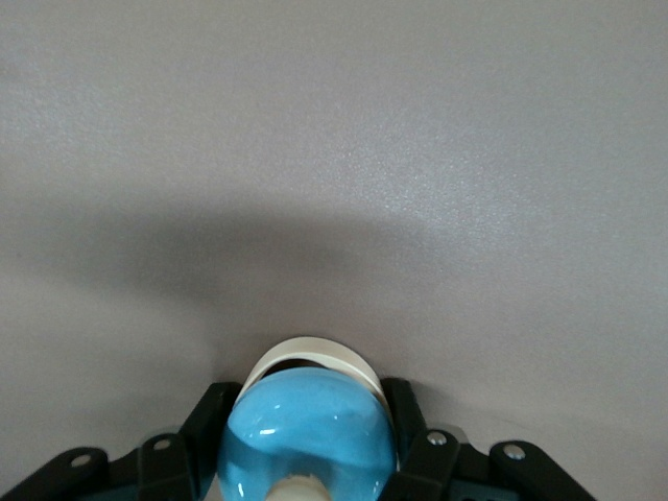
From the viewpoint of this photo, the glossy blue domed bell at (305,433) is twelve centimetres away.
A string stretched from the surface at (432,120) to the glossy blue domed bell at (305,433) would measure eleven centimetres.
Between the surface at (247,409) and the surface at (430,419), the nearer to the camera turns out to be the surface at (247,409).
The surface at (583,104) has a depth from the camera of fourteen centimetres.
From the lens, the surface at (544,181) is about fourteen centimetres away.
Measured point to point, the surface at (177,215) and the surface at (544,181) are thirteen centimetres apart.
